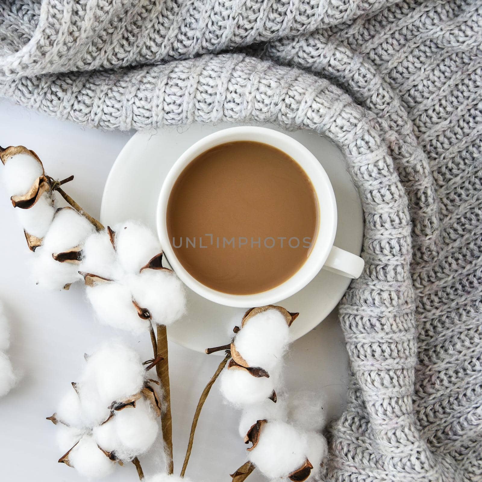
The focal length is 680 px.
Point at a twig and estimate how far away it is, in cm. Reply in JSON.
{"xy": [167, 395], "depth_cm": 39.3}
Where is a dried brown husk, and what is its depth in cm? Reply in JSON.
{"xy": [266, 308], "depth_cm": 37.3}
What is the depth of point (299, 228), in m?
0.386
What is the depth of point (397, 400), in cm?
38.8
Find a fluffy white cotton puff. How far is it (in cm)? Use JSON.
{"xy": [58, 243], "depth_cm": 37.5}
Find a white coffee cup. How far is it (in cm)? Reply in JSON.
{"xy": [320, 242], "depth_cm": 37.1}
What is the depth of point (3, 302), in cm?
42.2
